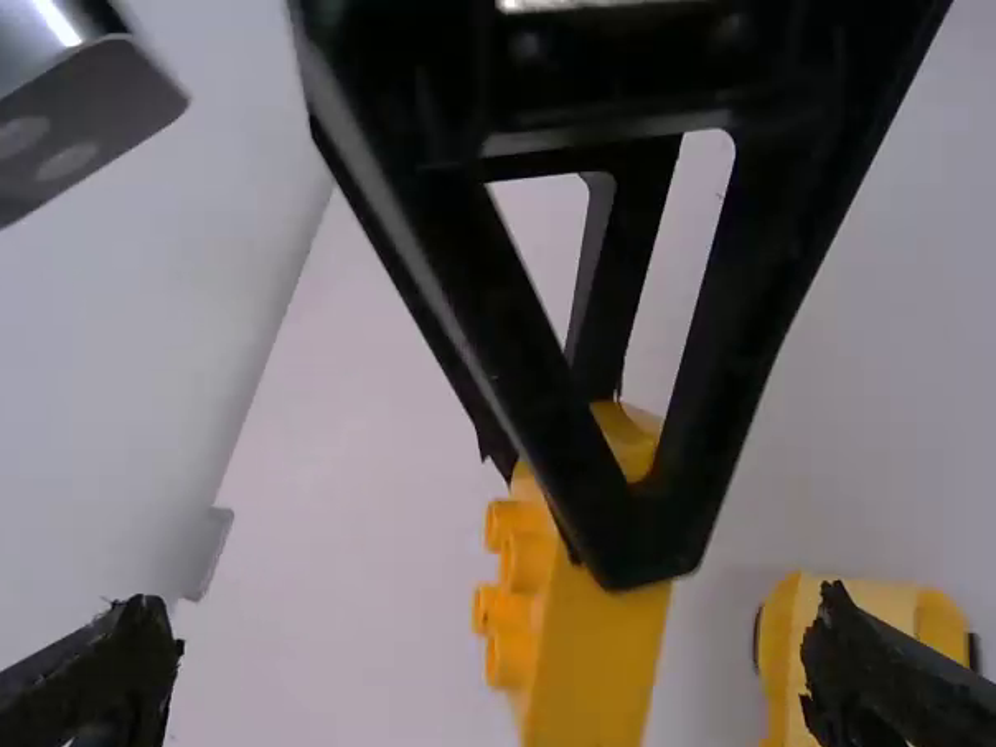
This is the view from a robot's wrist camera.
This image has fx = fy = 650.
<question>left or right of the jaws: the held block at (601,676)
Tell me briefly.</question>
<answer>To bring the tool in line with the held block at (601,676), nudge it right.</answer>
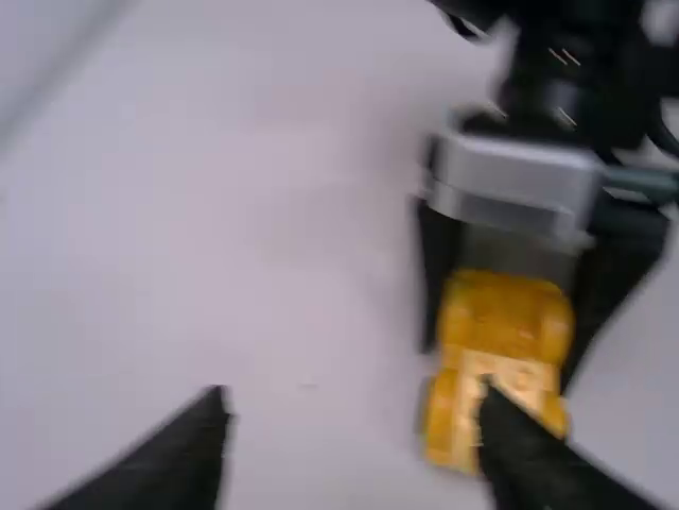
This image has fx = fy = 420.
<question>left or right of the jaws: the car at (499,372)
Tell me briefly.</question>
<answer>To bring the tool in line with the car at (499,372), nudge it right.</answer>
